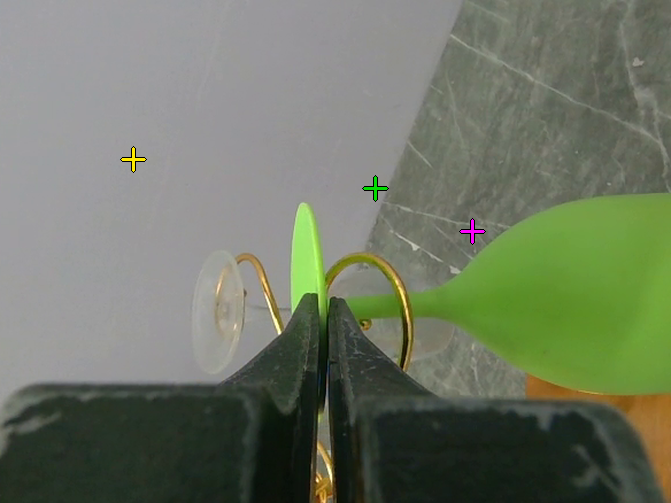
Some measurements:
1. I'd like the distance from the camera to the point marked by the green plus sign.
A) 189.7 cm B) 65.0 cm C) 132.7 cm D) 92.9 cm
B) 65.0 cm
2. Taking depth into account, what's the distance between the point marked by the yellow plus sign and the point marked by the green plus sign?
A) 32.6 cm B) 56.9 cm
A) 32.6 cm
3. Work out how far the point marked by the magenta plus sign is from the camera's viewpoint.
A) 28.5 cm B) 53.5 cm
B) 53.5 cm
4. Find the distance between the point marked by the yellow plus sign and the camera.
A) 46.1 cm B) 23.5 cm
A) 46.1 cm
